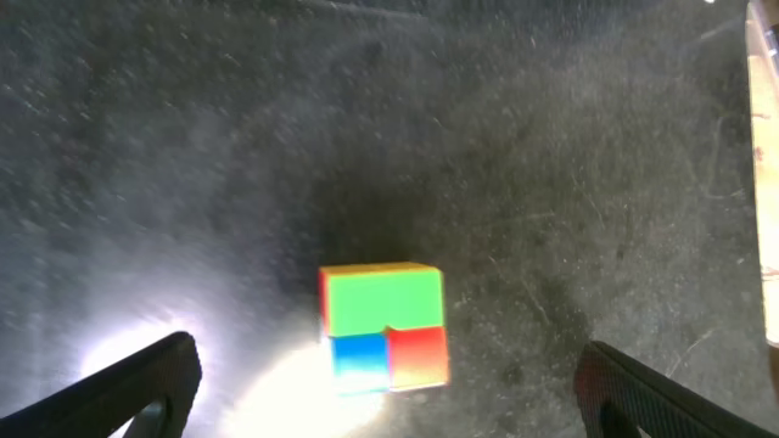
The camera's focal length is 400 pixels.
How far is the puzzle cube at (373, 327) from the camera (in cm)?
17.3
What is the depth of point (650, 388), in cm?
7.2
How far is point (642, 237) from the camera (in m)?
0.254
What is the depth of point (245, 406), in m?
0.198
